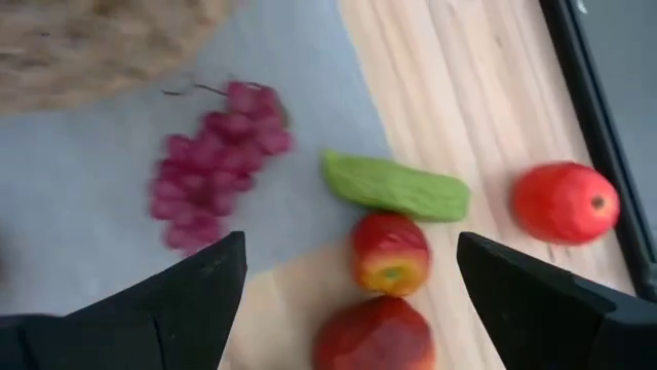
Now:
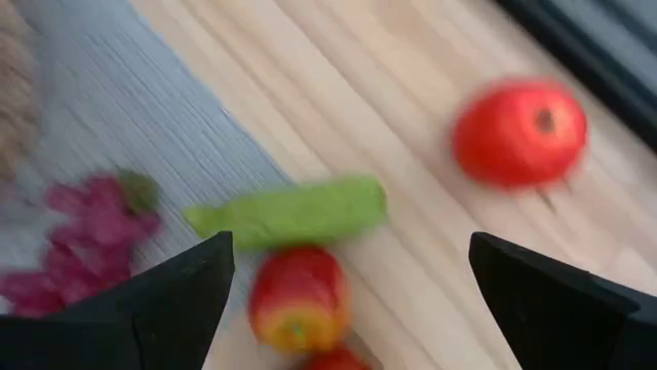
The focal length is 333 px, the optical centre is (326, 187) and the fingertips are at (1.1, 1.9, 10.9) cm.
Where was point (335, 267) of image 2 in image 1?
[424, 240]
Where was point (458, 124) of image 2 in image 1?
[524, 179]
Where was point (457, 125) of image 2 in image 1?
[523, 179]
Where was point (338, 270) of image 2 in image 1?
[426, 243]
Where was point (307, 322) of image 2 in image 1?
[402, 272]
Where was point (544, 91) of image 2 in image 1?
[603, 185]
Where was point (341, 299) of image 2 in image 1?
[428, 265]
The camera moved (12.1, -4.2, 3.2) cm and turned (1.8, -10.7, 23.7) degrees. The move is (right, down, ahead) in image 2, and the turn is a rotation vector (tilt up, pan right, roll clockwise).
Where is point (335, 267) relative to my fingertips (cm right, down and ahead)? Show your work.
Same point in image 1: (424, 240)
Lens distortion: small
Corrected for the turn = (424, 240) rotated by (-1.8, 10.7, -23.7) degrees = (512, 194)
Disparity in x = 512 - 335 = 177 px
Pixels from centre = 512 - 326 = 186 px
Depth = (focal length * move right - pixels from centre * move ahead) / disparity = (333 * 12.1 - 186 * 3.2) / 177 = (4029.3 - 595.2) / 177 = 3434.1 / 177 = 19.4 cm
Right of the camera = (x - centre x) * depth / focal length = (335 - 326) * 19.4 / 333 = 0.5 cm
Down from the camera = (y - centre y) * depth / focal length = (267 - 187) * 19.4 / 333 = 4.7 cm
Offset = (right, down, depth) - fingertips = (0.5, 4.7, 19.4) - (1.1, 1.9, 10.9) = (-0.6, 2.8, 8.5) cm
If I closed now, would that point be between the fingertips? no
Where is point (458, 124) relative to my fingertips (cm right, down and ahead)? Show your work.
Same point in image 1: (524, 179)
Lens distortion: small
Corrected for the turn = (524, 179) rotated by (-1.8, 10.7, -23.7) degrees = (595, 85)
Disparity in x = 595 - 458 = 137 px
Pixels from centre = 595 - 326 = 269 px
Depth = (focal length * move right - pixels from centre * move ahead) / disparity = (333 * 12.1 - 269 * 3.2) / 137 = (4029.3 - 860.8) / 137 = 3168.5 / 137 = 23.1 cm
Right of the camera = (x - centre x) * depth / focal length = (458 - 326) * 23.1 / 333 = 9.2 cm
Down from the camera = (y - centre y) * depth / focal length = (124 - 187) * 23.1 / 333 = -4.4 cm
Offset = (right, down, depth) - fingertips = (9.2, -4.4, 23.1) - (1.1, 1.9, 10.9) = (8.1, -6.3, 12.2) cm
If I closed now, would that point be between the fingertips? no
